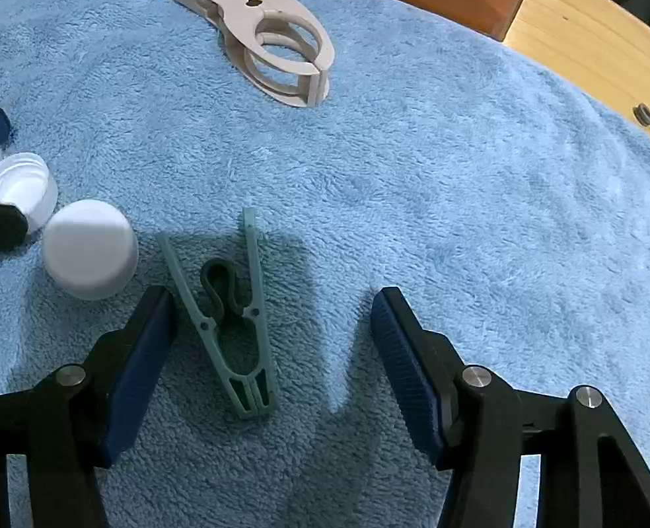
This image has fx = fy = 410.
How far is pixel (462,262) from me, looking through this camera (millimeters)? A rough figure will do.
Approx. 137mm
Need to know the nearer one: pixel (206,447) or pixel (501,333).
Pixel (206,447)
At what distance from the camera does pixel (571,39) appear (millimeters)? A rough figure will do.
Approx. 211mm
Estimate how far pixel (113,216) lies from pixel (97,332) in the physical scene. Measure in millimeters. A rough figure will do.
Approx. 38mm
Can you tell if pixel (300,404) is more than 200mm away from the camera? Reply YES or NO.
NO
